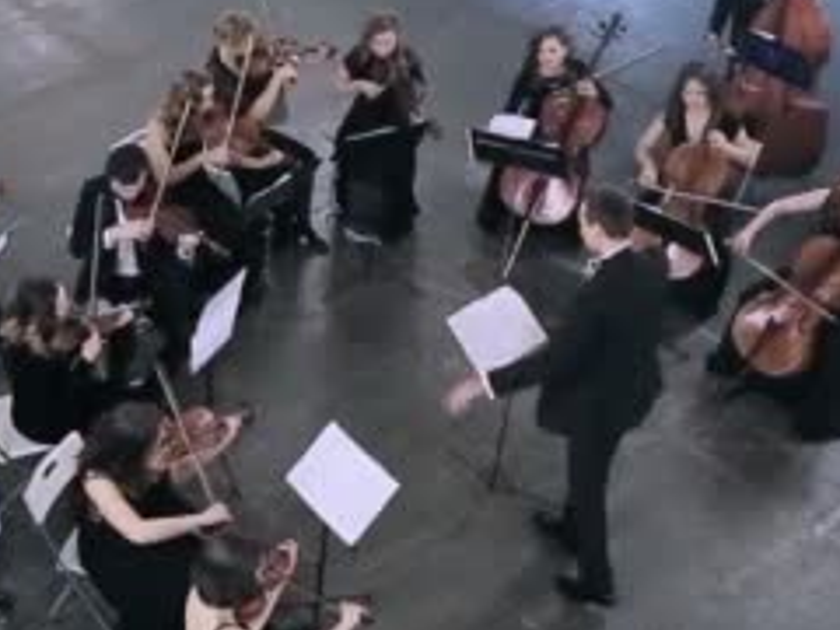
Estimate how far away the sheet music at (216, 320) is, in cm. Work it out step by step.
Edge pixels: (242, 267), (198, 373)
Actual size ≈ 40.0 cm
Apparent size = √((242 - 198)² + (373 - 267)²) = 115 px
Focal length ≈ 1520 px
Distance = focal length · actual size / apparent size = 1520 · 40.0 / 115 = 528.7 cm
